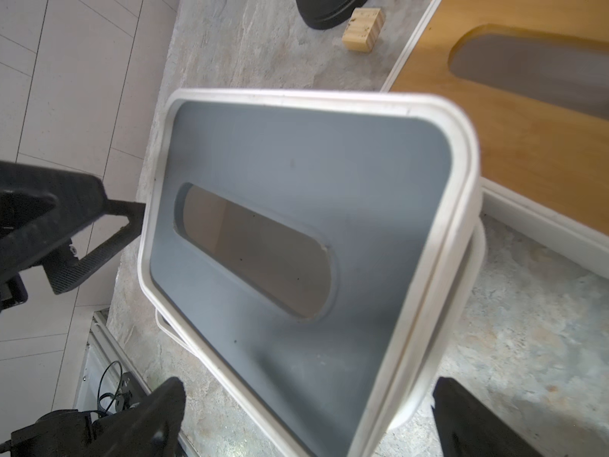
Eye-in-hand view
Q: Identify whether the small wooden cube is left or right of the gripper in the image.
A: Easy: right.
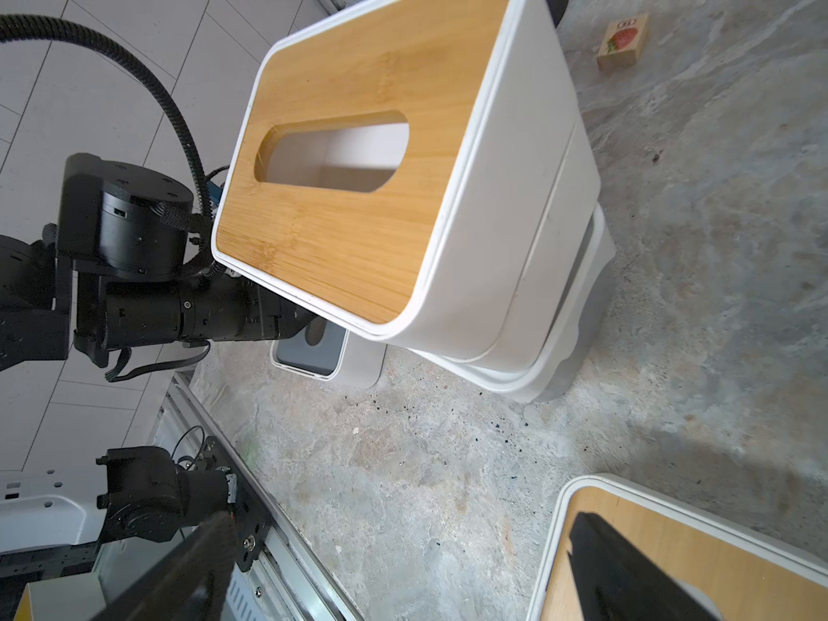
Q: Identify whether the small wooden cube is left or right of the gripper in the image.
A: Easy: right.
